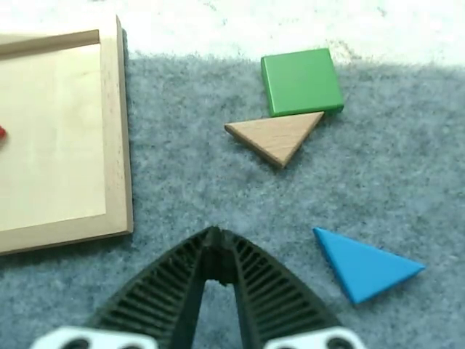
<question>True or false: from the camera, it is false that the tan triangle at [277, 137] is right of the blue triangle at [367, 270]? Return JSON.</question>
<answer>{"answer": "true"}</answer>
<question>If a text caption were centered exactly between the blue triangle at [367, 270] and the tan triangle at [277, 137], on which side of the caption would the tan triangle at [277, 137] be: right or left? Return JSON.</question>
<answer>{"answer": "left"}</answer>
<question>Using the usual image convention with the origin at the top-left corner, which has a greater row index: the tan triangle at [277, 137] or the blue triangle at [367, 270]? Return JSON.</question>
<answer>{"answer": "the blue triangle"}</answer>
